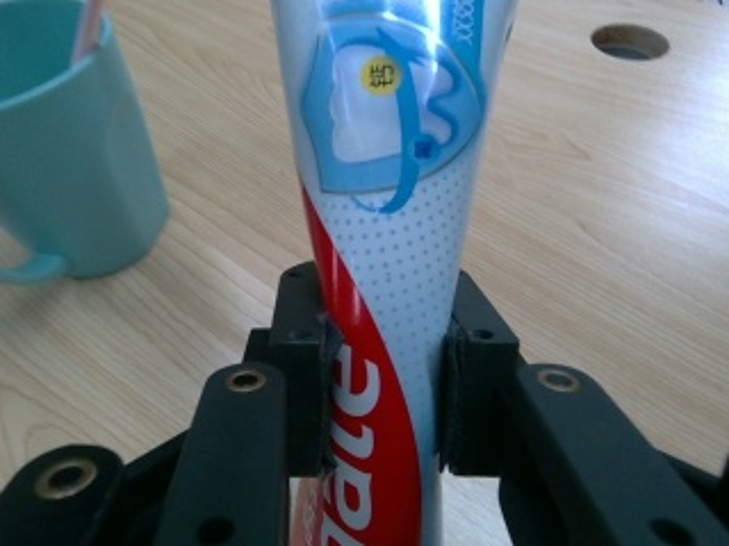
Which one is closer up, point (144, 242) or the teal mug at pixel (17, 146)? the teal mug at pixel (17, 146)
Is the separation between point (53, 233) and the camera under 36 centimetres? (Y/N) Y
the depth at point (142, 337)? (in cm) 21.5 centimetres
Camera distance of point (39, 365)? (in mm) 207 millimetres
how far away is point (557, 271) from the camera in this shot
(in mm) 237 millimetres
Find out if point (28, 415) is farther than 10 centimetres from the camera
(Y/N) Y
